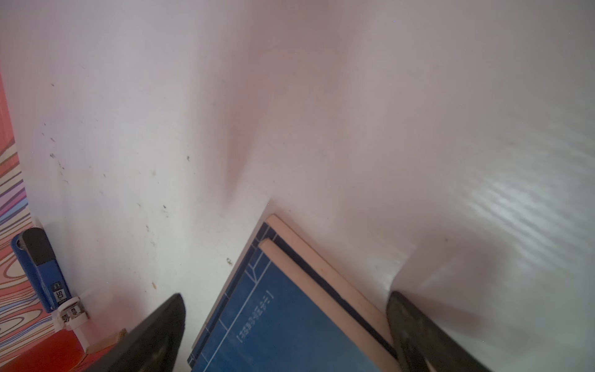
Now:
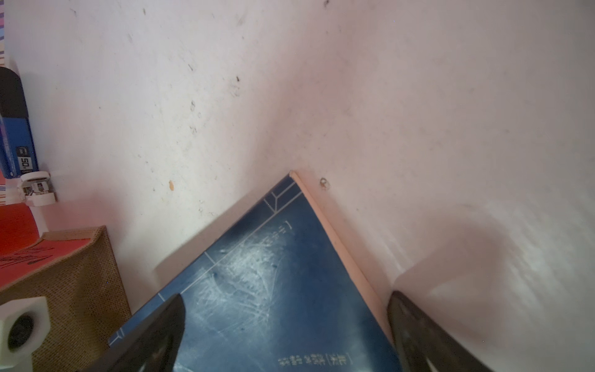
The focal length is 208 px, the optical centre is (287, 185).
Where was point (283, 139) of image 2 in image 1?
[200, 237]
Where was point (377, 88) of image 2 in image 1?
[229, 196]
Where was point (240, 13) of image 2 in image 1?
[151, 167]
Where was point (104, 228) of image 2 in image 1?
[125, 330]
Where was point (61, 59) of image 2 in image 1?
[65, 212]
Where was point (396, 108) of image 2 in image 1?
[243, 205]
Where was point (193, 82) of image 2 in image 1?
[142, 212]
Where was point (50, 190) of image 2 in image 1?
[82, 310]
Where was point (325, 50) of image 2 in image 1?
[198, 180]
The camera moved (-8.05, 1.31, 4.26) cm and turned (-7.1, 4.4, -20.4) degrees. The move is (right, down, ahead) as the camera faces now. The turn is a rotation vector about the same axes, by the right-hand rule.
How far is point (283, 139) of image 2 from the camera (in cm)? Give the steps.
Same point in image 1: (200, 237)
Lens distortion: small
Without the rotation = (200, 237) rotated by (7.1, -4.4, 20.4) degrees = (174, 175)
Shift in x = 174 - 283 = -109 px
Pixels from centre = 174 - 287 = -113 px
Depth = (focal length * move right - pixels from centre * move ahead) / shift = (208 * (-8.05) - (-113) * 4.26) / (-109) = (-1674.4 - (-481.38)) / (-109) = -1193.02 / (-109) = 10.9 cm
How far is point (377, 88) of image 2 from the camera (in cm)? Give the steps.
Same point in image 1: (229, 196)
Lens distortion: small, but non-square pixels can throw off triangulation
Depth ~ 8.5 cm
